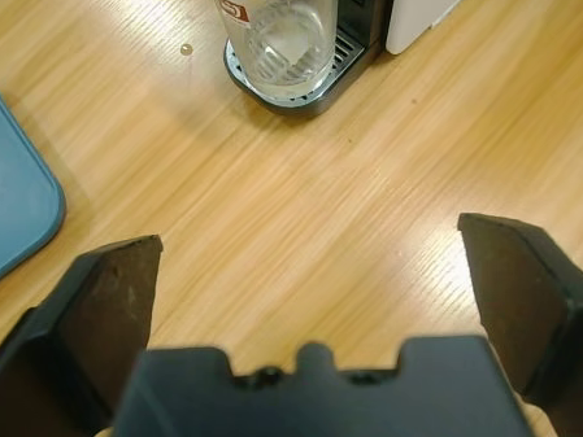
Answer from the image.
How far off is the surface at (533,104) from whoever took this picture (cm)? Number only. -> 28
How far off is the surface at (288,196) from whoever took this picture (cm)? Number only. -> 28
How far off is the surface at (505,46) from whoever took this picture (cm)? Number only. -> 30
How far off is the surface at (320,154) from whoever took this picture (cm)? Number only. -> 29
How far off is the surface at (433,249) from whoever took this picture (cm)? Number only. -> 26
